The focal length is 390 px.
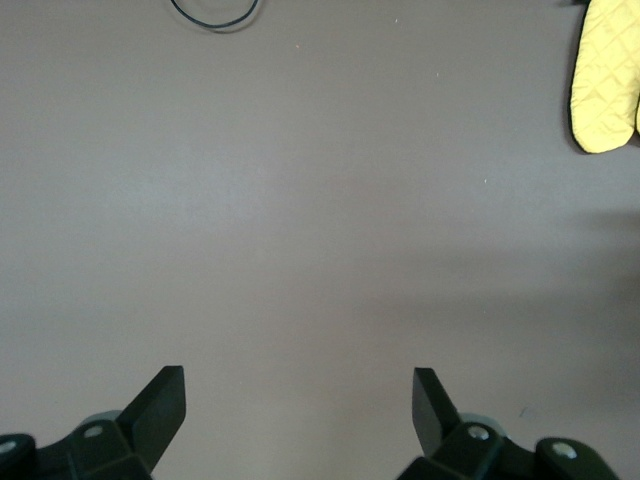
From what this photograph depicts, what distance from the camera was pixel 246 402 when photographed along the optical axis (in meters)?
0.625

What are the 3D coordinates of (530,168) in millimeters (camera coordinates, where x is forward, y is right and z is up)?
(595, 320, 117)

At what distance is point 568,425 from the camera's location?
0.623 meters

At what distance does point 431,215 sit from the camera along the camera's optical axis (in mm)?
600

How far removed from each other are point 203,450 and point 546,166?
71.1 centimetres

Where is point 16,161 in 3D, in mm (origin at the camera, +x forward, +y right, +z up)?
(601, -480, 130)

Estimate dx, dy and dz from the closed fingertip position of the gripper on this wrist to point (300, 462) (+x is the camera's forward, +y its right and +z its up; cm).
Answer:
(46.7, -2.7, -29.6)

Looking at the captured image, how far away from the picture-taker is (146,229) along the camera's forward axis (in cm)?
60.6

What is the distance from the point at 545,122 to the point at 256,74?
1.473 ft

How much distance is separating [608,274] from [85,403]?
865 mm

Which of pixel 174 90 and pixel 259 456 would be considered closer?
pixel 174 90

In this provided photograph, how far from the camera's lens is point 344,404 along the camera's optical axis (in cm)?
62.3

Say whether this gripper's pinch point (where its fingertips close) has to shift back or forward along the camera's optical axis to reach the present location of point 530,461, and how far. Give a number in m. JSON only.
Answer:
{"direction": "back", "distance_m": 0.065}

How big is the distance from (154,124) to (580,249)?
0.692 metres

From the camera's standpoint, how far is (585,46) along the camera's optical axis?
571 millimetres

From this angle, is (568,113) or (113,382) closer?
(568,113)

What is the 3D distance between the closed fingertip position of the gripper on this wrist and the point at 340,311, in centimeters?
45.1

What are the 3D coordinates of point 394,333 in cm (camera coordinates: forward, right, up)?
(61.3, 11.3, -14.1)

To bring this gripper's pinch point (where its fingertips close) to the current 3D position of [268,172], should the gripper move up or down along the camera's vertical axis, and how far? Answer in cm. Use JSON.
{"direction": "up", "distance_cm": 17.3}

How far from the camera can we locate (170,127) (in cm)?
59.5

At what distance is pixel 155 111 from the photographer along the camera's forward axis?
1.948ft

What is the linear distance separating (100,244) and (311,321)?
355 mm

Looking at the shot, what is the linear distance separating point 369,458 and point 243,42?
687mm

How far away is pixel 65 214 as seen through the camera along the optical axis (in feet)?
1.989
